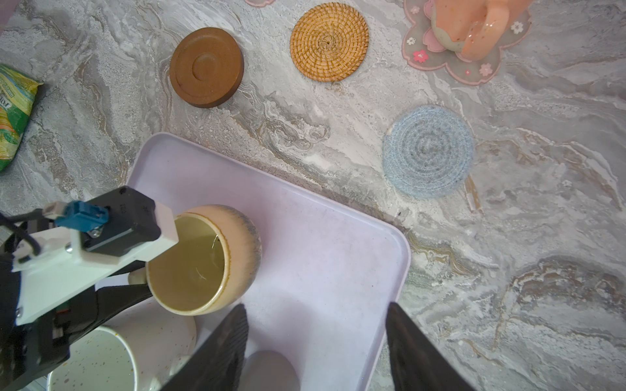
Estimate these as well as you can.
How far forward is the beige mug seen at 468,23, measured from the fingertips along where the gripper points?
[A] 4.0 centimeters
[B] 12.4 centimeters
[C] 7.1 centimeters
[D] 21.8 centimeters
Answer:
D
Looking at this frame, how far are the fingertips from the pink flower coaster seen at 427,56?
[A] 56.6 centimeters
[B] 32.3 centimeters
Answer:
B
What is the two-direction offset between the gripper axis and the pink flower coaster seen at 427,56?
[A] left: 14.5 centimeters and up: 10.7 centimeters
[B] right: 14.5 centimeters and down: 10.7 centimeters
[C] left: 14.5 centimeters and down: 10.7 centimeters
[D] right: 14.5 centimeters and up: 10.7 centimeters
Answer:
D
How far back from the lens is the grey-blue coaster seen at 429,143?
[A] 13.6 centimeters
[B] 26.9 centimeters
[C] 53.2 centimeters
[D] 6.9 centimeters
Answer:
B
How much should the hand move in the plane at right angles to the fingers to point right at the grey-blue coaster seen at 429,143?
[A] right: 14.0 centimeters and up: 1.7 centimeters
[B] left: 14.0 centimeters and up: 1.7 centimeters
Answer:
A
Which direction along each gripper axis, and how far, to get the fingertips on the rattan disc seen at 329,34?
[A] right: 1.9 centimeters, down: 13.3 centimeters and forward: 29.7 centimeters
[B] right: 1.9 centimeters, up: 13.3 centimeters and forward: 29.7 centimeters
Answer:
B
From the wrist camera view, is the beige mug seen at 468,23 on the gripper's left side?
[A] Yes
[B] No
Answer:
B
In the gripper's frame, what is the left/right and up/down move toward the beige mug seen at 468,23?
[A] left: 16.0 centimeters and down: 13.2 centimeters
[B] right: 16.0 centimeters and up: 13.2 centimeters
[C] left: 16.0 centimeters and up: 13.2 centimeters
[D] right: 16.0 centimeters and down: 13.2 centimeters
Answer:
B
